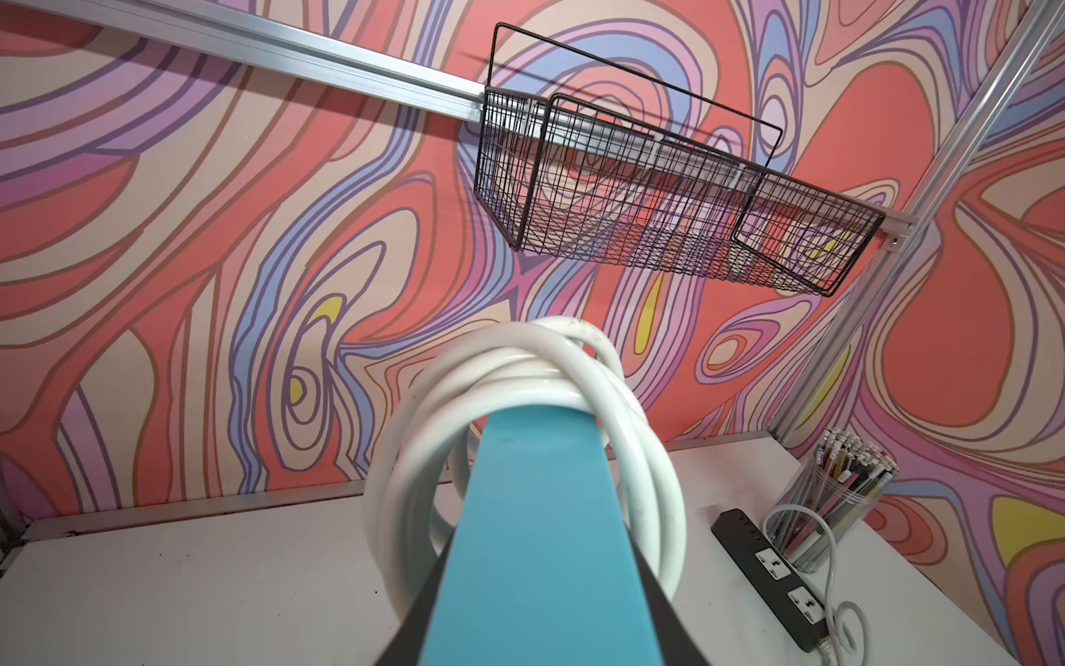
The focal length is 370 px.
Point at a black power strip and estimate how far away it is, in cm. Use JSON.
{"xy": [767, 575], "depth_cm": 49.3}
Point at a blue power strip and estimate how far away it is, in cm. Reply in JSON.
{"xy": [542, 519], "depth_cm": 7.1}
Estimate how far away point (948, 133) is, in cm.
60.4
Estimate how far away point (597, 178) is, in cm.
44.4
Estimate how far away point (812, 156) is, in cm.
54.9
